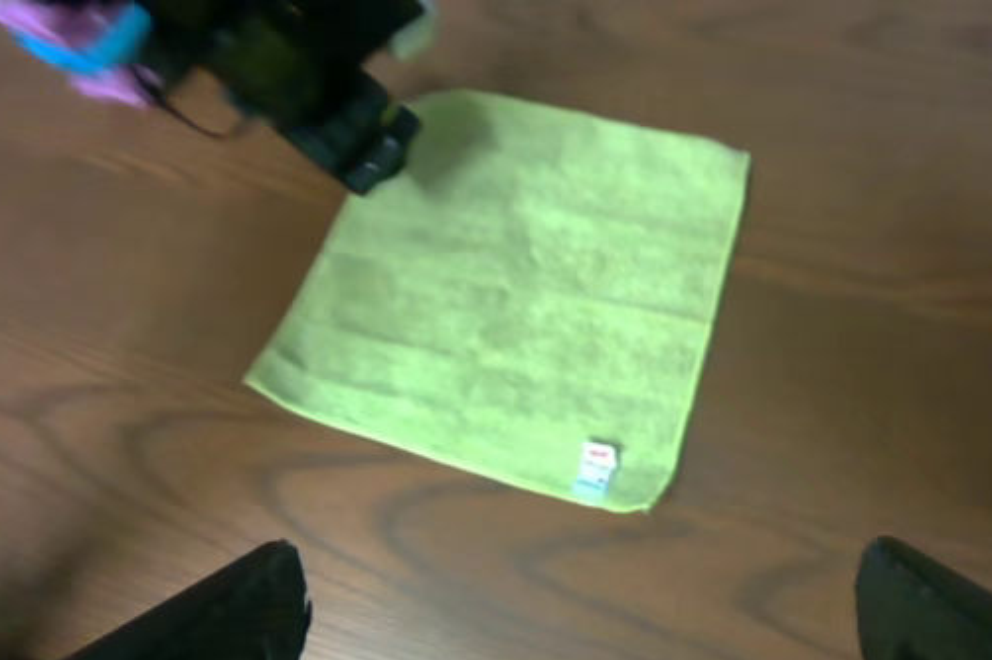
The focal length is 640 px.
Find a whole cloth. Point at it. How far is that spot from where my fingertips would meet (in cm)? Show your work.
Where the fingertips would meet: pixel (569, 588), depth ~ 9.5 cm
Whole cloth: pixel (518, 277), depth ~ 47.6 cm
Ahead = object depth - fingertip depth = 47.6 - 9.5 = 38.1 cm
Right of the fingertips ~ -3.8 cm
Down from the fingertips ~ -9.0 cm
Total distance = sqrt(ahead**2 + right**2 + down**2) = sqrt(38.1**2 + (-3.8)**2 + (-9.0)**2) = 39.3 cm
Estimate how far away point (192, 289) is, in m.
0.506
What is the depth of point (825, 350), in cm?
43.2
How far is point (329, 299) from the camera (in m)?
0.487
